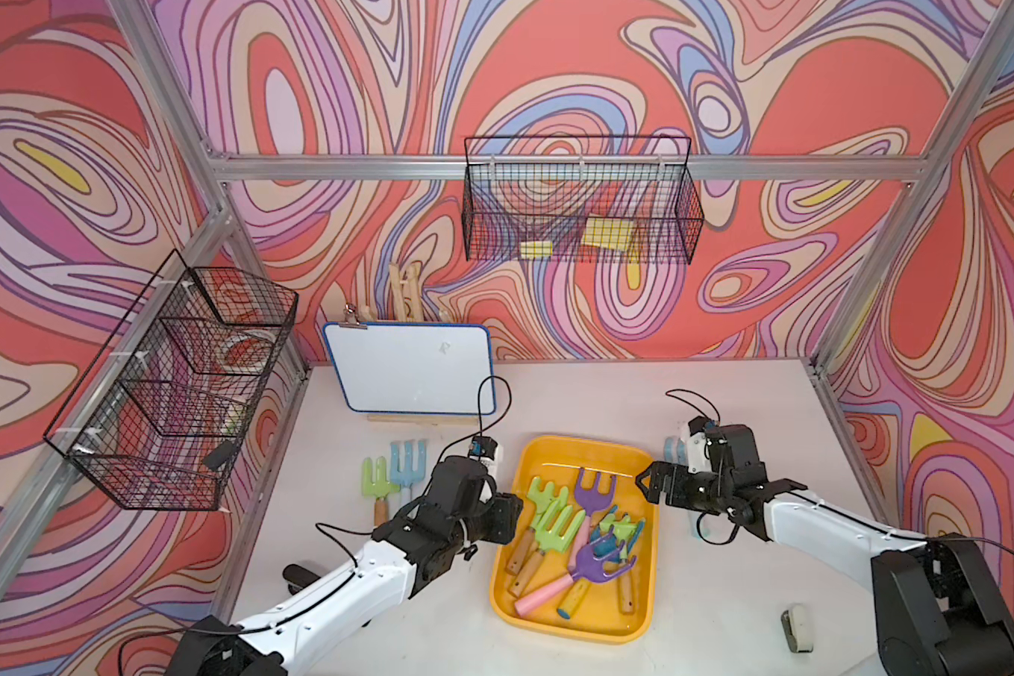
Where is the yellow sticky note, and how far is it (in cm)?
(608, 233), 91.2 cm
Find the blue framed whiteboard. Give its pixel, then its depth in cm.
(441, 358), 98.5 cm
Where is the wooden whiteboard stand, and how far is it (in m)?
(371, 417), 1.096 m
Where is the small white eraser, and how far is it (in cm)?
(797, 624), 82.7 cm
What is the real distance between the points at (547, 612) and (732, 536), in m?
0.313
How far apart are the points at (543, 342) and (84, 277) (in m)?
0.799
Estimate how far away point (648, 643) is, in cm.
84.6
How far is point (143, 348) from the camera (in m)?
0.728
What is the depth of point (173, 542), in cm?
85.0
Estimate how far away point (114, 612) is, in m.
0.729
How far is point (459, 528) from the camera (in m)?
0.685
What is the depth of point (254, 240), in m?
1.022
